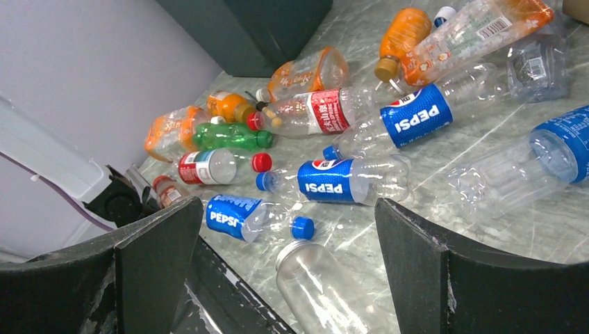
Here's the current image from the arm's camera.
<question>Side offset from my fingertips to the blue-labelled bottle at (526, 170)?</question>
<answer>24 centimetres to the right</answer>
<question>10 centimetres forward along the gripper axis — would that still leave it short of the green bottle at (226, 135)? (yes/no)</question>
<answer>Yes</answer>
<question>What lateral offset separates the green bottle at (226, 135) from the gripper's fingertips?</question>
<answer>13 centimetres to the left</answer>
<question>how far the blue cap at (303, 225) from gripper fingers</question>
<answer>25 centimetres</answer>
